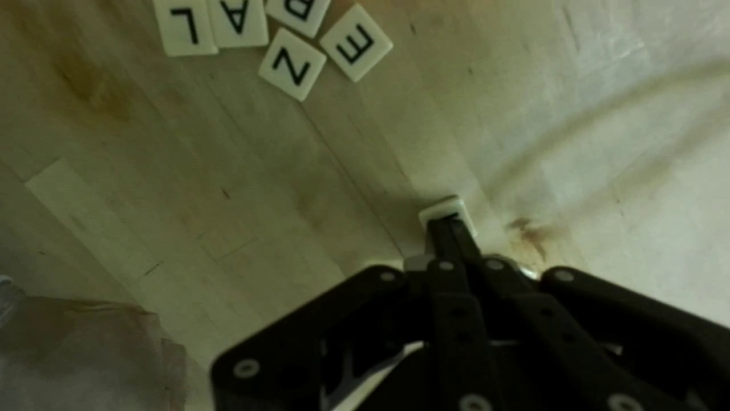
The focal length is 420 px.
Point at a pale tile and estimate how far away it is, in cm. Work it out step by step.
Position in the image: (356, 43)
Opposite edges: (337, 22), (375, 63)
Size in the image = √((375 − 337)² + (63 − 22)²) = 56 px
Physical size ≈ 1.9 cm
Distance from the camera = focal length × physical size / size in the image = 420 × 1.9 / 56 = 14.2 cm
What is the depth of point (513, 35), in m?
0.14
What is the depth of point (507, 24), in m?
0.14
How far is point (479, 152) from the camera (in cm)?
16.0
